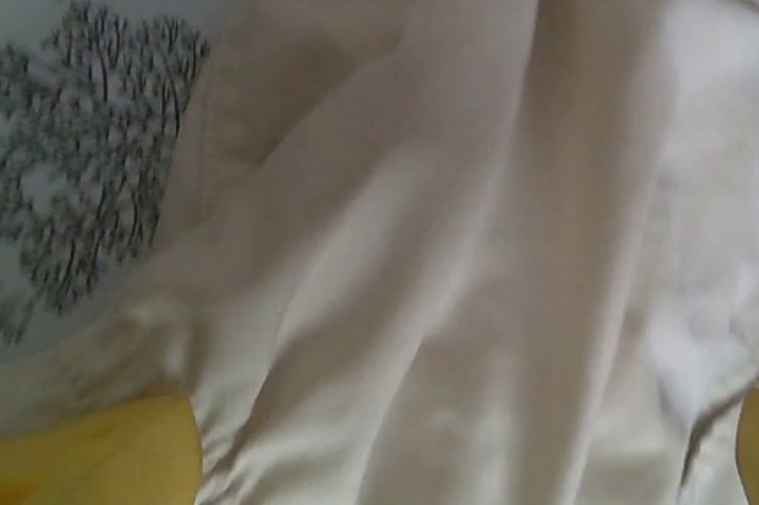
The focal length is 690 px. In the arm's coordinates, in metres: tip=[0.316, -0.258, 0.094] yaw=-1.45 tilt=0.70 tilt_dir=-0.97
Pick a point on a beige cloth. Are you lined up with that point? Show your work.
Beige cloth: at (555, 187)
Going straight down, the gripper lands at: (325, 329)
Error right in the image: about 0.057 m
Error up in the image: about 0.021 m
Image right, in the arm's axes = (cos(yaw), sin(yaw)) = (cos(-1.45), sin(-1.45)) = (0.121, -0.993)
Image up, in the arm's axes = (-sin(yaw), cos(yaw)) = (0.993, 0.121)
Move = error right * image right + error up * image up = 0.057 * (0.121, -0.993) + 0.021 * (0.993, 0.121) = (0.028, -0.054) m
Target = tip + move = (0.316, -0.258) + (0.028, -0.054) = (0.344, -0.312) m
Length of the move = sqrt(0.028^2 + (-0.054)^2) = 0.061 m
Lined up (within 0.02 m)? 0.061 >= 0.02, so no
